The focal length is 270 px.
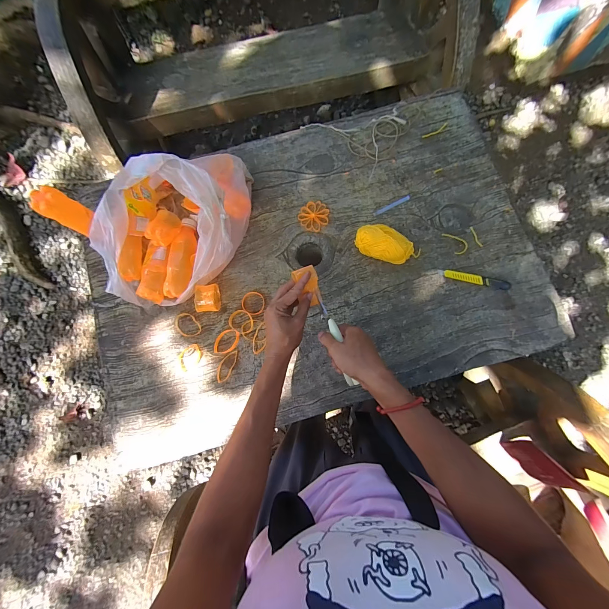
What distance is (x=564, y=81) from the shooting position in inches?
52.66

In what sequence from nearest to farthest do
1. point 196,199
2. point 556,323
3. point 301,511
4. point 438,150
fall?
point 301,511, point 196,199, point 556,323, point 438,150

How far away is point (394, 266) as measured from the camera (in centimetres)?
56.9

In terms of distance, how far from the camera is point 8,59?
1333 mm

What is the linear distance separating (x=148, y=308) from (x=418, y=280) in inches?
22.19

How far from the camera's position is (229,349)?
0.543 m

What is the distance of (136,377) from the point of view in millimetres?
547

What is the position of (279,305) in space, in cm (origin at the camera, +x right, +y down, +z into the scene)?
(-3.8, 0.2, 41.9)

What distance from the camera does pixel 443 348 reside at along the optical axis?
1.783 ft

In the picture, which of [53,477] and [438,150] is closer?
[438,150]

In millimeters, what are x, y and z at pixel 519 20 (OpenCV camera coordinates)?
(979, -1295, 1241)

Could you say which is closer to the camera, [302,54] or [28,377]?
[302,54]

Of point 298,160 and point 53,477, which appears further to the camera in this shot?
point 53,477

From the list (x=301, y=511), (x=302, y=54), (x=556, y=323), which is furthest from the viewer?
(x=302, y=54)

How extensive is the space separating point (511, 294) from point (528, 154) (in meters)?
1.274

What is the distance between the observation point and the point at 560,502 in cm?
75.2

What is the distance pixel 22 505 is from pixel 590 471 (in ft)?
6.769

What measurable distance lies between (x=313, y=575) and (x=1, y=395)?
1768mm

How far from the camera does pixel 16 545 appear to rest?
1161mm

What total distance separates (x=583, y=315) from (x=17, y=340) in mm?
2671

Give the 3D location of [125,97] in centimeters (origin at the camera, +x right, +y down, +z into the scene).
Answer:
(-60.6, -70.4, 92.1)

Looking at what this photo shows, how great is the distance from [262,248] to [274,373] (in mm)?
295

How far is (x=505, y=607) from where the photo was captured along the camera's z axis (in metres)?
0.166
